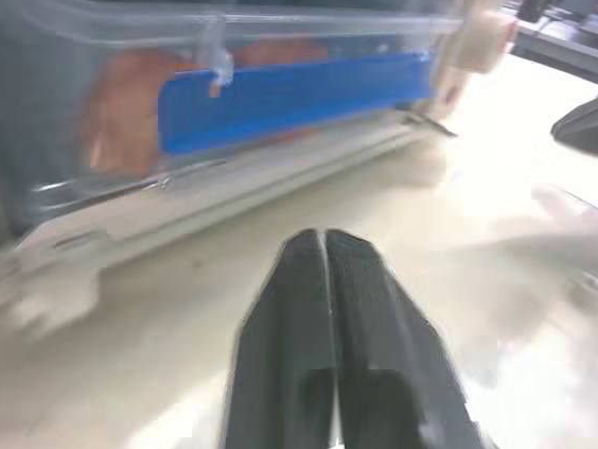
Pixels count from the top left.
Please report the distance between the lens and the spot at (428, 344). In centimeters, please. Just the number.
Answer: 6.3
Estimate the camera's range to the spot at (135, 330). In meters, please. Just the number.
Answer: 0.145
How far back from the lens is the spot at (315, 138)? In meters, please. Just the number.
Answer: 0.215
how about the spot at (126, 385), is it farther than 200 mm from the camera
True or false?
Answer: False.
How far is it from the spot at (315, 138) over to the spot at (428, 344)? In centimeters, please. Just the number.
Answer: 16.4
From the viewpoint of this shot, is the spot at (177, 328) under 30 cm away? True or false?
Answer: True.
